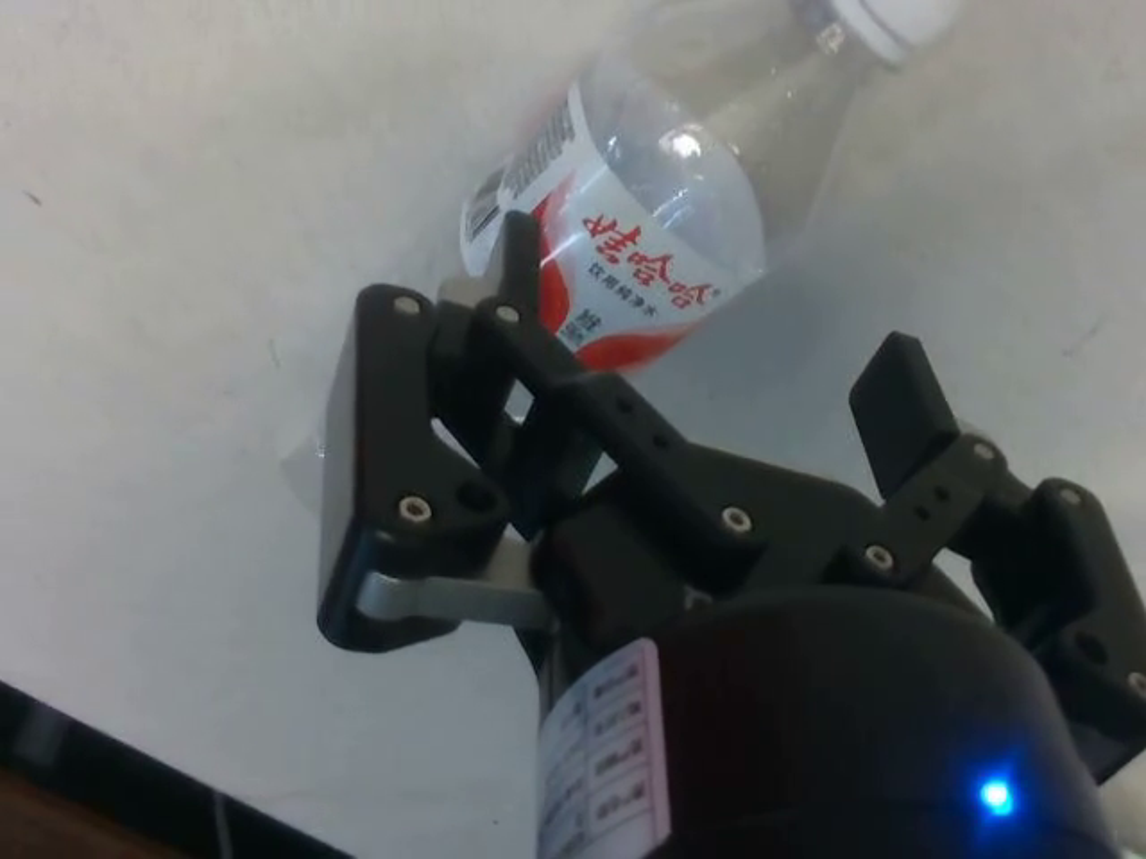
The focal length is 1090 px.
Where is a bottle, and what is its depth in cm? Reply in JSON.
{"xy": [670, 179], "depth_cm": 24.5}
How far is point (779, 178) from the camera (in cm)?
25.3
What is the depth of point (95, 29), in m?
0.287
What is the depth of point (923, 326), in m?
0.345
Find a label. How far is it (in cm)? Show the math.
Position in the image: (627, 287)
Edge pixels: (509, 161), (666, 350)
Span in pixels = √((666 − 509)² + (350 − 161)²) = 246 px
True span ≈ 6.1 cm
Depth = focal length × true span ÷ span in pixels = 1090 × 6.1 ÷ 246 = 27.0 cm
